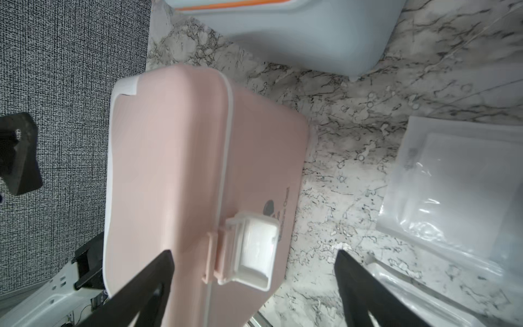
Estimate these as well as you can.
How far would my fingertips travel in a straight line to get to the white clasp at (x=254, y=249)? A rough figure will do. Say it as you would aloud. two centimetres
